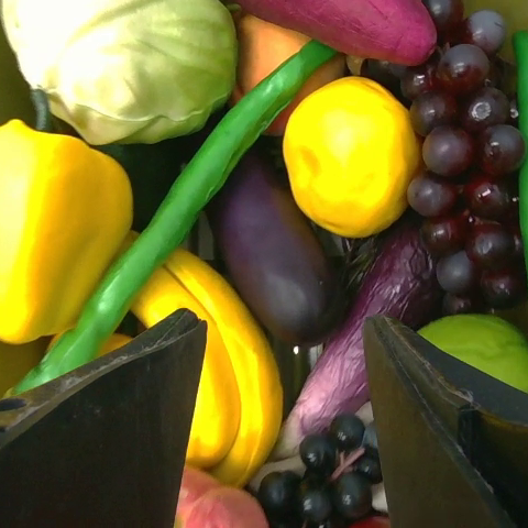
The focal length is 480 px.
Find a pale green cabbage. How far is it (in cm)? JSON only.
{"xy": [130, 59], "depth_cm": 18.4}
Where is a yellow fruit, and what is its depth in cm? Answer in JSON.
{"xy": [350, 138], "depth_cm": 20.8}
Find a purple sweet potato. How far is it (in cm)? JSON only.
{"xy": [382, 30], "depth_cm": 18.7}
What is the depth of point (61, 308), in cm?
19.8
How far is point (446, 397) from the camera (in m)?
0.079
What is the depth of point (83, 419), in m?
0.065
